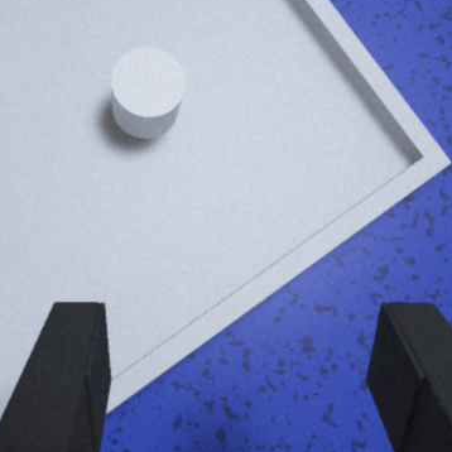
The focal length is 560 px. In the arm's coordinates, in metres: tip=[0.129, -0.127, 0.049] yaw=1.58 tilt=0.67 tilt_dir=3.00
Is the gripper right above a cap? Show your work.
Cap: at (147, 92)
Where the gripper would land if it went straight down: (192, 335)
Gap right in the picture ≈ -0.014 m
Gap up in the picture ≈ 0.071 m
Picture right, in the arm's axes = (cos(yaw), sin(yaw)) = (cos(1.58), sin(1.58)) = (-0.009, 1.000)
Picture up, in the arm's axes = (-sin(yaw), cos(yaw)) = (-1.000, -0.009)
Move = gap right · picture right + gap up · picture up = -0.014 · (-0.009, 1.000) + 0.071 · (-1.000, -0.009) = (-0.071, -0.015) m
New position = tip + move = (0.129, -0.127) + (-0.071, -0.015) = (0.058, -0.142) m
Distance to move = √((-0.071)² + (-0.015)²) = 0.073 m
Lined up (within 0.02 m)? 0.073 ≥ 0.02, so no
